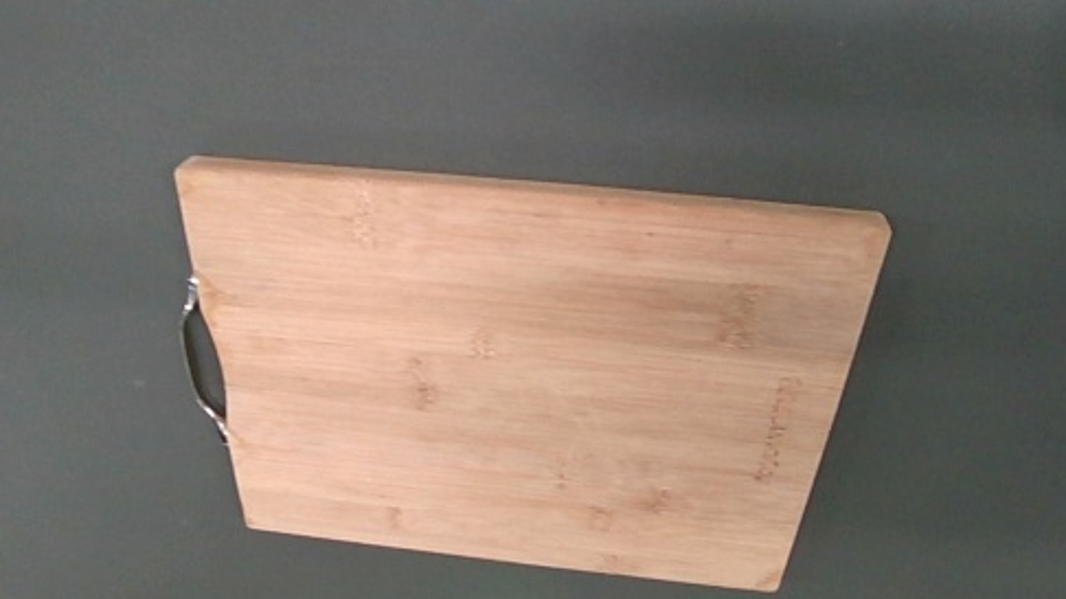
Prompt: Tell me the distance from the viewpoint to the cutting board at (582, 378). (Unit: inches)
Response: The camera is 17.2 in from the cutting board at (582, 378).

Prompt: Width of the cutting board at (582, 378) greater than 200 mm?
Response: Yes

